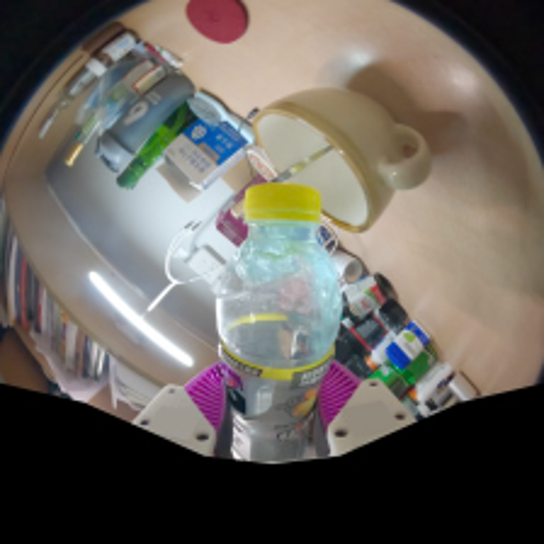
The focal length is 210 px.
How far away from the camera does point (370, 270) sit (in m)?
0.396

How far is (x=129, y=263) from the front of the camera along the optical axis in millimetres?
587

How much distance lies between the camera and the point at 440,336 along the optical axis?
265 mm

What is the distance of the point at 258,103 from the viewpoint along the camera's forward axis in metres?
0.209

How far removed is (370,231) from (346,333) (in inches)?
13.26

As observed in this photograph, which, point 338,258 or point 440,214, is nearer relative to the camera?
point 440,214

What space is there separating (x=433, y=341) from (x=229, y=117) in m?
0.555

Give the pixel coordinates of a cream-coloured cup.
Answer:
[346,151]

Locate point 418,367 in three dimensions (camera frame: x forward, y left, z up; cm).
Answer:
(33.5, -31.1, -20.8)

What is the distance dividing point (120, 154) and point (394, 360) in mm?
648

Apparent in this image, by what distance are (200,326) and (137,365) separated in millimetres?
382

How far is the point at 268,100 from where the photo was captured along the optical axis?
0.190 metres

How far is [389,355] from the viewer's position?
1.140ft

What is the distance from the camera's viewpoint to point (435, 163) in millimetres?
93

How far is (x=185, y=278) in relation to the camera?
2.147 ft

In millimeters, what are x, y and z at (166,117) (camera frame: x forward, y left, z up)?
(290, 210, 301)

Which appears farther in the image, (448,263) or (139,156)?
(139,156)

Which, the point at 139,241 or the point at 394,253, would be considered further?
the point at 139,241

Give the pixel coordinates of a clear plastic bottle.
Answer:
(275, 304)
